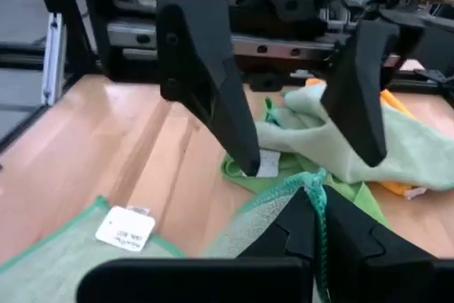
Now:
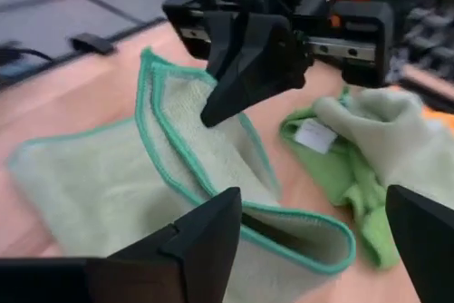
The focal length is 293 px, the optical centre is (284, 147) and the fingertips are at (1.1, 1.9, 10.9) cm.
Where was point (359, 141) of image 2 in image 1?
[304, 153]
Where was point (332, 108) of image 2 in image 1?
[263, 131]
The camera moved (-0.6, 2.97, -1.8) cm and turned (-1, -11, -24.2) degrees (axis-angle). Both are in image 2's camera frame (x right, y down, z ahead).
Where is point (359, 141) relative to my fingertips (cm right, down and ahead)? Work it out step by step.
Same point in image 1: (304, 153)
Lens distortion: small
With the camera's turn undone = (304, 153) rotated by (1, 11, 24.2) degrees = (357, 168)
Disparity in y = 168 − 141 = 27 px
Pixels from centre = 168 − 147 = 21 px
Depth = (focal length × move down − pixels from centre × move ahead) / disparity = (293 × 2.97 − 21 × (-1.8)) / 27 = (870.21 − (-37.8)) / 27 = 908.01 / 27 = 33.6 cm
Right of the camera = (x − centre x) × depth / focal length = (359 − 284) × 33.6 / 293 = 8.6 cm
Down from the camera = (y − centre y) × depth / focal length = (141 − 147) × 33.6 / 293 = -0.7 cm
Offset = (right, down, depth) − fingertips = (8.6, -0.7, 33.6) − (1.1, 1.9, 10.9) = (7.5, -2.6, 22.7) cm
Between the fingers? no
